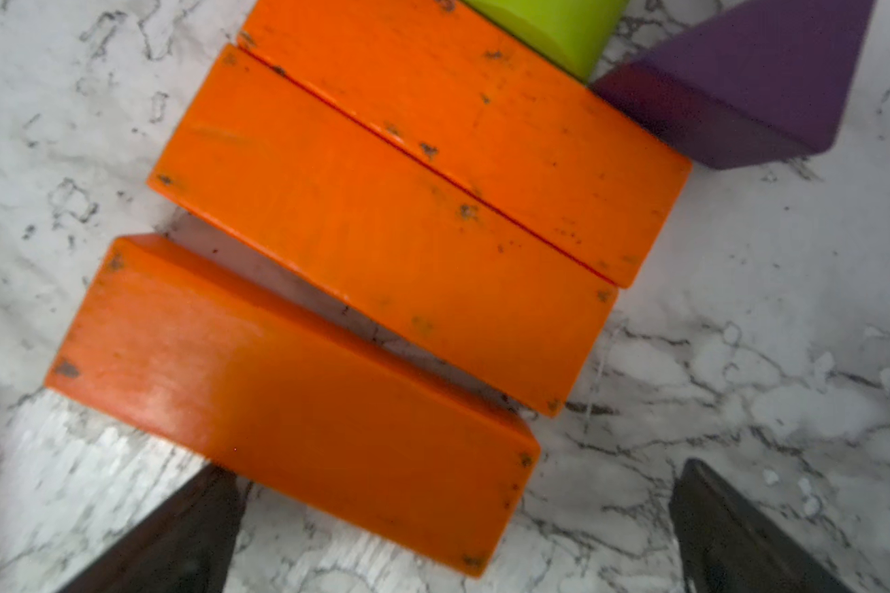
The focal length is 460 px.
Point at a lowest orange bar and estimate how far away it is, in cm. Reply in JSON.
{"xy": [188, 353], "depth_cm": 8.2}
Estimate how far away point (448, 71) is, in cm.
8.8
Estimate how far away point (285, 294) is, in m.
0.10
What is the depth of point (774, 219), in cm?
11.3
